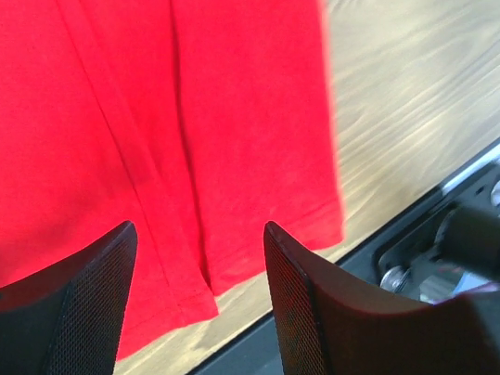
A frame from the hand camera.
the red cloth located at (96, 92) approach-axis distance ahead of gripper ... 0.07 metres.
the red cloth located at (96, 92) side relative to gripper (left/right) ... Left.
